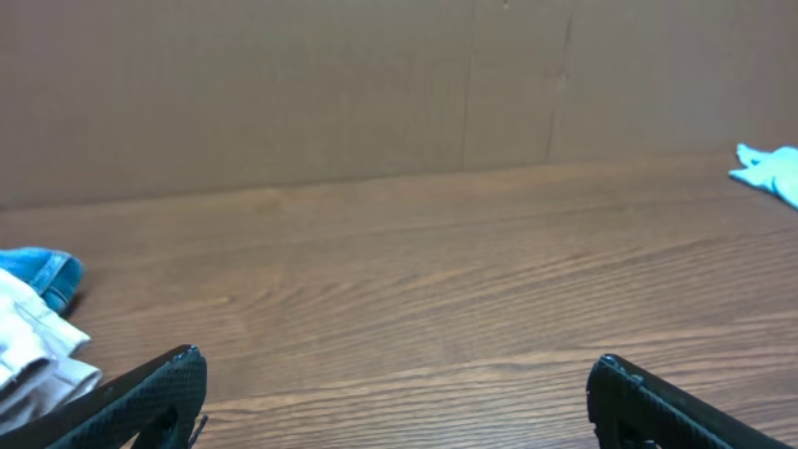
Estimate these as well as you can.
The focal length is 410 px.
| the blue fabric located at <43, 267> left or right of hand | left |
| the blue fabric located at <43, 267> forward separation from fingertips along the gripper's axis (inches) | 8.8 |
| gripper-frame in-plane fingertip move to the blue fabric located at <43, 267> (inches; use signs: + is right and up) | -12.2, -4.5 |
